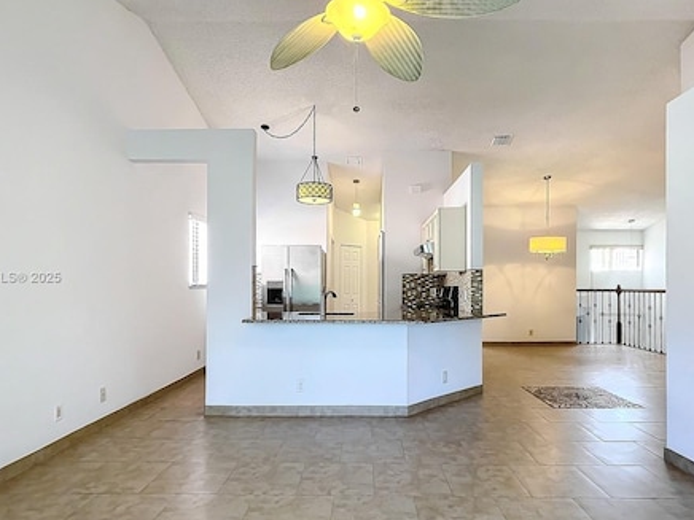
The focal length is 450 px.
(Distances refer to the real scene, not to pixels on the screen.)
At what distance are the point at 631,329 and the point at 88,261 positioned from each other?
1032 cm

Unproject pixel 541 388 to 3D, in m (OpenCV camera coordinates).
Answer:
(2.43, 1.61, 5.36)

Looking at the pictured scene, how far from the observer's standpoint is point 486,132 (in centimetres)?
627

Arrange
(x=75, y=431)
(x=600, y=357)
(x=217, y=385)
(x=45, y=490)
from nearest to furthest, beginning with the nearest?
(x=45, y=490) < (x=75, y=431) < (x=217, y=385) < (x=600, y=357)

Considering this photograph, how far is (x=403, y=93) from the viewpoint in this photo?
17.8 feet

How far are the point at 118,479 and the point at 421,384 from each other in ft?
8.80

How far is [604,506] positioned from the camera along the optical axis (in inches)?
94.5

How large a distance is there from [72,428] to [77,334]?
2.38ft

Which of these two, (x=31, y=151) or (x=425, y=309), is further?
(x=425, y=309)

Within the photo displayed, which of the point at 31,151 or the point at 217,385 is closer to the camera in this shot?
the point at 31,151

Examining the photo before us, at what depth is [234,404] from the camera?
4.29 metres

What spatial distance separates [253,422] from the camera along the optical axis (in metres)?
4.10

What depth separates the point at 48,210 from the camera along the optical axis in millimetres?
3346

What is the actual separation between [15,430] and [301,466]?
1.88 m

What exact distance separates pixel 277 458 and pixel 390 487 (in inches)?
36.1

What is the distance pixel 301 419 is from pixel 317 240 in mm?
3736

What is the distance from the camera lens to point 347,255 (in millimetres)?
9771

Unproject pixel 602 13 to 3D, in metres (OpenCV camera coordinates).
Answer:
(2.28, -2.18, 3.96)

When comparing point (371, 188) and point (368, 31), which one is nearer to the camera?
point (368, 31)

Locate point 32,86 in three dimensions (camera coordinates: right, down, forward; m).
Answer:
(-2.13, -1.17, 3.20)

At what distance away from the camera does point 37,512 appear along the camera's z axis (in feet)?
8.10

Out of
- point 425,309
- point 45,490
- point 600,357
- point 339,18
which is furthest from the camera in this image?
point 600,357

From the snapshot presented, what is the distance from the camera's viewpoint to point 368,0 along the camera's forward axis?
210 cm
